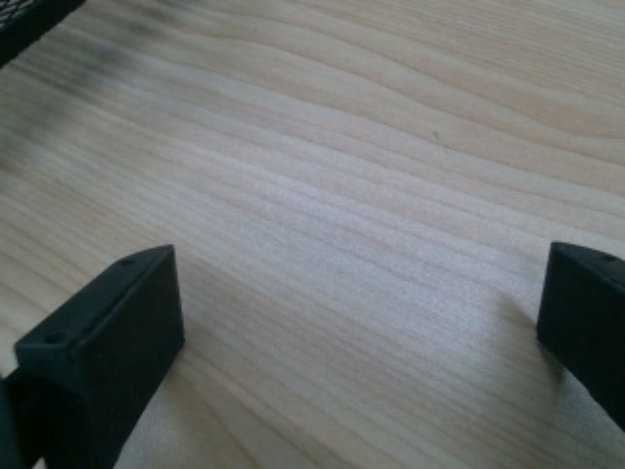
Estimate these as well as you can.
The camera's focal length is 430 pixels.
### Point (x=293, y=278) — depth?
0.108 m

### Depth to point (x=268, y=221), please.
0.116 m

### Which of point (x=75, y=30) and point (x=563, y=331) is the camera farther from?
Point (x=75, y=30)

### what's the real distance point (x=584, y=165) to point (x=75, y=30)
0.178 m

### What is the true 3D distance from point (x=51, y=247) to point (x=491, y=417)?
0.116 m

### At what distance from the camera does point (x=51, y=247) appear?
0.114 m

